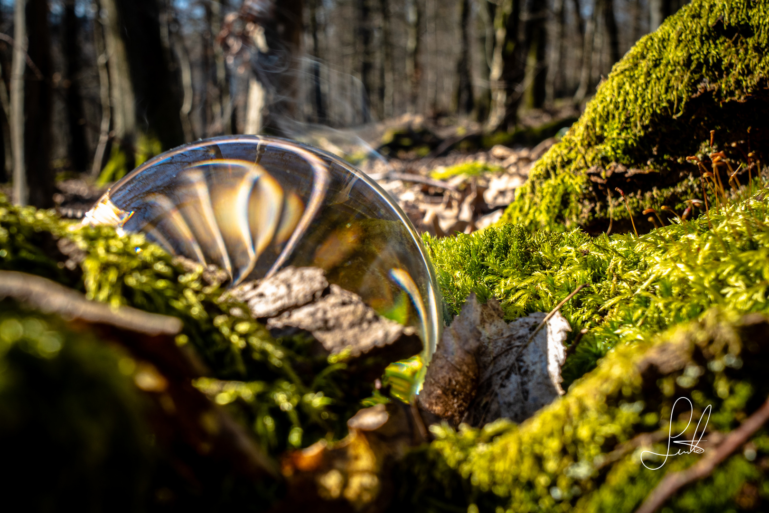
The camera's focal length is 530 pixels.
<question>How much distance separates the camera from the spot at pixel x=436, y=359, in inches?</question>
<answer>4.6 in</answer>
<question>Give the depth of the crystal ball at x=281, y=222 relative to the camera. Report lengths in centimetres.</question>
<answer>11.6 cm</answer>
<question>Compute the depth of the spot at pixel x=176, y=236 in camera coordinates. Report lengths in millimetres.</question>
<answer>111 mm</answer>
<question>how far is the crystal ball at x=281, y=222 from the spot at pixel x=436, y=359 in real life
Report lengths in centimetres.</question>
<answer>4.5 cm</answer>
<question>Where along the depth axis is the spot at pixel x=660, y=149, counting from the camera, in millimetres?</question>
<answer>172 mm</answer>
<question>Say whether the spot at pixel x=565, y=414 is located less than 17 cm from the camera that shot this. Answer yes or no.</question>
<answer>Yes</answer>
